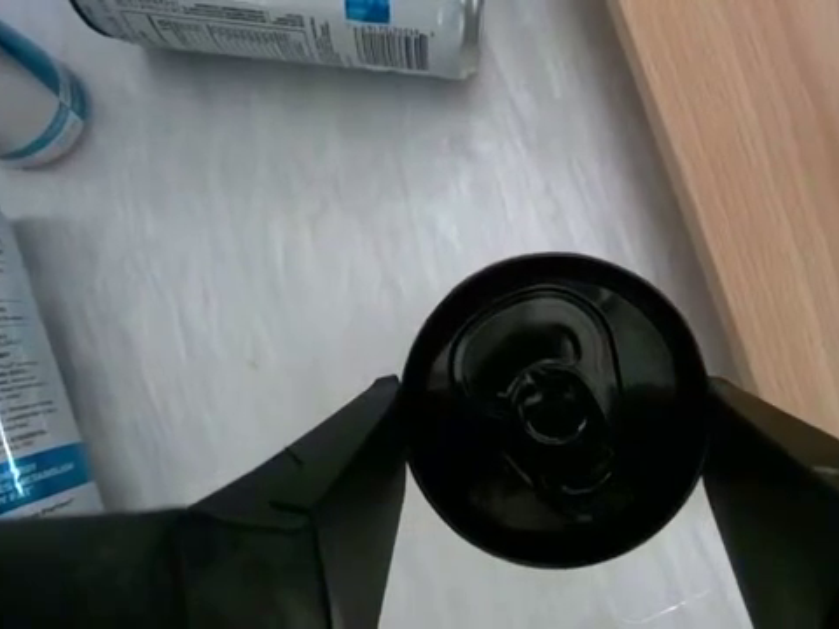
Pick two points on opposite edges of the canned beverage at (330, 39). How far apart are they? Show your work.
Real span ≈ 14.6 cm
Edge pixels: (123, 39), (478, 39)
Span in pixels = 478 − 123 = 355 px
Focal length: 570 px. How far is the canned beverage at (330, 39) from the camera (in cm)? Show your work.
Distance = focal length × real span / span in pixels = 570 × 14.6 / 355 = 23.4 cm
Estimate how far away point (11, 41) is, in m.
0.214
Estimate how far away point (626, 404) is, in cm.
9.7
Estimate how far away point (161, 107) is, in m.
0.258
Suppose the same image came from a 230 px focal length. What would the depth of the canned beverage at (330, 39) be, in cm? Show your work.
Distance = focal length × real span / span in pixels = 230 × 14.6 / 355 = 9.5 cm
